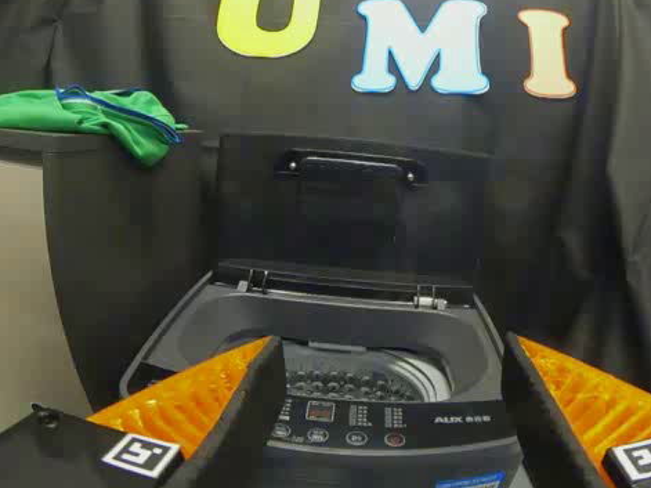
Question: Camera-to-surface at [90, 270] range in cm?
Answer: Depth: 36.0 centimetres.

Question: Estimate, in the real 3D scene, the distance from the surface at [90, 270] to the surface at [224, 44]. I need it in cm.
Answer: approx 95.3 centimetres

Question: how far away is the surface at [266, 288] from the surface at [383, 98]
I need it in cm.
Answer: It comes to 71.9 centimetres.

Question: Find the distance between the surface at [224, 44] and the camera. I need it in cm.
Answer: Around 107.8 centimetres.

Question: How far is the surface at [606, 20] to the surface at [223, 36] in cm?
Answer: Roughly 109.7 centimetres.

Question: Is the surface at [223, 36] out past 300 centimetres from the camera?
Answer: No

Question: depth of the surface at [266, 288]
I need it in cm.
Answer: 59.0 centimetres from the camera.

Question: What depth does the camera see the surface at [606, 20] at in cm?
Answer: Maybe 95.4 centimetres.

